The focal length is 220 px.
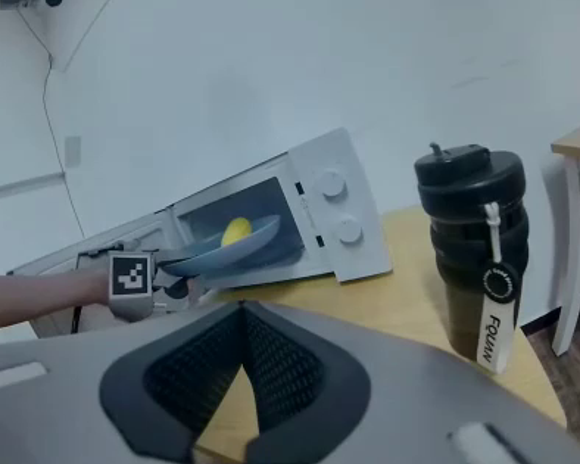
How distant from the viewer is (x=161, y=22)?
52.0cm

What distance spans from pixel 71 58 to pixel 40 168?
2.306ft

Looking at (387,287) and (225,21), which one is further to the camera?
(225,21)

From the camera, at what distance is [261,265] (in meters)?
0.494

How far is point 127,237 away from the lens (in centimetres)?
34.3

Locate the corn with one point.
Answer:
(236,232)

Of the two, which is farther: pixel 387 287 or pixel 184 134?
pixel 184 134

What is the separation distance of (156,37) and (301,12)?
1.868ft

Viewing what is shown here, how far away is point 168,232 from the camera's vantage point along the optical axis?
0.454m

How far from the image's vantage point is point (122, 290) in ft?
0.679

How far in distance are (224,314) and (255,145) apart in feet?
2.094

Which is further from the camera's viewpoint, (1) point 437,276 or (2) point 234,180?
(2) point 234,180

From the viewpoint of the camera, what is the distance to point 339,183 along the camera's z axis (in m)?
0.308

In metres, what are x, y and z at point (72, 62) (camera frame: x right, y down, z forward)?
(-1.221, -0.946, 0.658)

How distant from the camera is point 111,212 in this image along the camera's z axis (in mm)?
977

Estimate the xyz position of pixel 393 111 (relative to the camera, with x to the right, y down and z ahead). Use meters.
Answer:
(0.289, -0.307, 0.527)

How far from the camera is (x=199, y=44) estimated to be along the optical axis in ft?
1.778

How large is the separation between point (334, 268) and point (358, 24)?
0.621m
